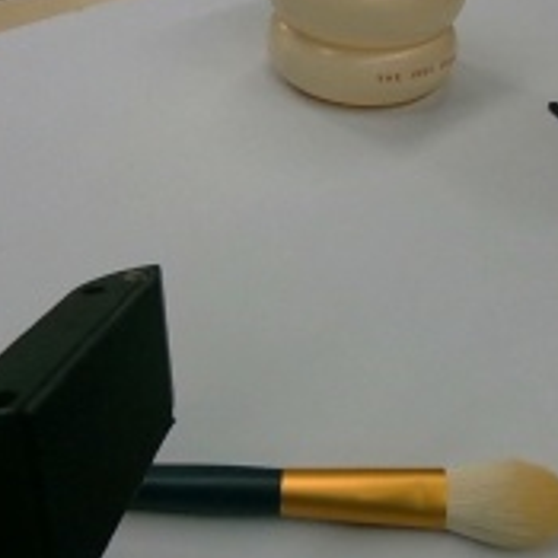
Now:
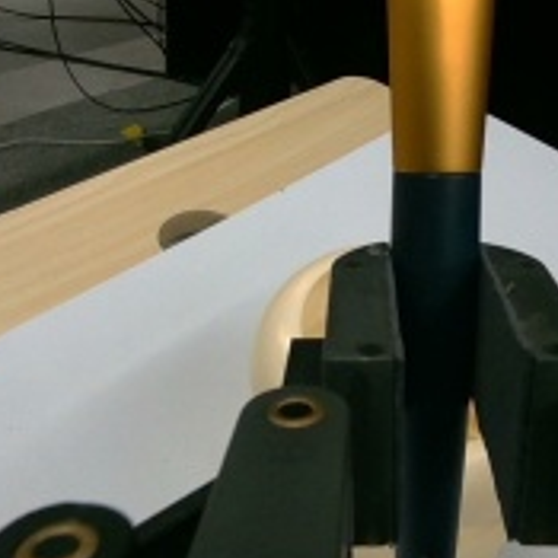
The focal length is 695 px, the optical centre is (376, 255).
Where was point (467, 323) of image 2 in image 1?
out of view
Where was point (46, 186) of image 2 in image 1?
hidden
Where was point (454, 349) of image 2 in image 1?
out of view
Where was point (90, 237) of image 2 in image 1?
out of view
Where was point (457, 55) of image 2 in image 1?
out of view
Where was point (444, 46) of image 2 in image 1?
out of view
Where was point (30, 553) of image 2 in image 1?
on the gripper
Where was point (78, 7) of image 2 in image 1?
out of view
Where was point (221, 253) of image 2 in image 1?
out of view
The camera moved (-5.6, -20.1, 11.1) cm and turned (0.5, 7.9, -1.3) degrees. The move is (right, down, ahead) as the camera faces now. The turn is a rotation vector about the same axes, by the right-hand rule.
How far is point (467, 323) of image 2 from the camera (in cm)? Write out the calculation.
Match in image 1: out of view, so can't triangulate
Estimated depth ≈ 9.6 cm
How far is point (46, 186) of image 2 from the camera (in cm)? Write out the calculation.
Match in image 1: hidden, so can't triangulate
Estimated depth ≈ 141.9 cm
